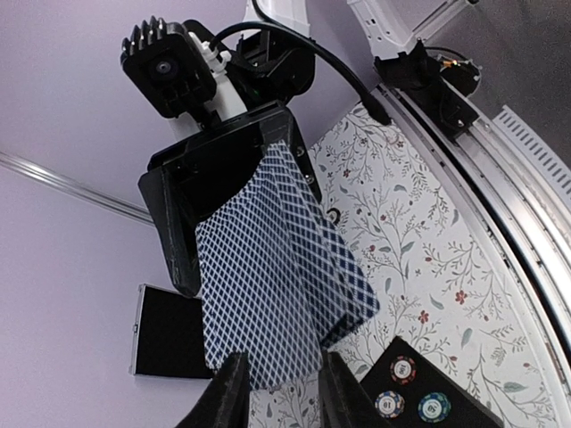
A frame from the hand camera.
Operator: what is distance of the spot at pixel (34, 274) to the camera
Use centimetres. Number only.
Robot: 53.6
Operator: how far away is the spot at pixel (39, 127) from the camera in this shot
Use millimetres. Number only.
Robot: 584
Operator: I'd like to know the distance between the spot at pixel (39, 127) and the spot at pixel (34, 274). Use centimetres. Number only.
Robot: 36.7
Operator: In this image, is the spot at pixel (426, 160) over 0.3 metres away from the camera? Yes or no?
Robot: yes
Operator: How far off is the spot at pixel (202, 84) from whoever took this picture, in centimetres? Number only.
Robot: 14.8
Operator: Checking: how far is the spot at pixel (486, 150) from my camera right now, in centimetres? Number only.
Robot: 39.6
